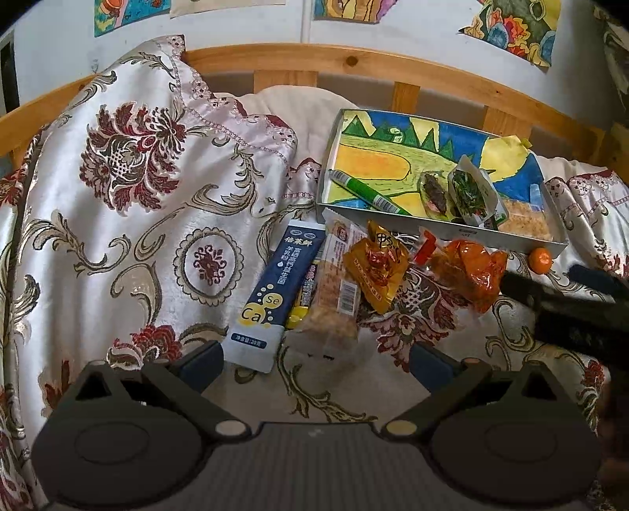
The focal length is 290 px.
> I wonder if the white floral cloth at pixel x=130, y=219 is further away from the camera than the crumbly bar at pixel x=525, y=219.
No
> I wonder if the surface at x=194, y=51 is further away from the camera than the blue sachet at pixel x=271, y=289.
Yes
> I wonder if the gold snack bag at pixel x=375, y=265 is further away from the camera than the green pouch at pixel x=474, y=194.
No
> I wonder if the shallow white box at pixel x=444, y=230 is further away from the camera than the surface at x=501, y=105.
No
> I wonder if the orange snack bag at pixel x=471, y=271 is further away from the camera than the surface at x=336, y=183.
No
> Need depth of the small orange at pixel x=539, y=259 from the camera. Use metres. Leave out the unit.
0.289
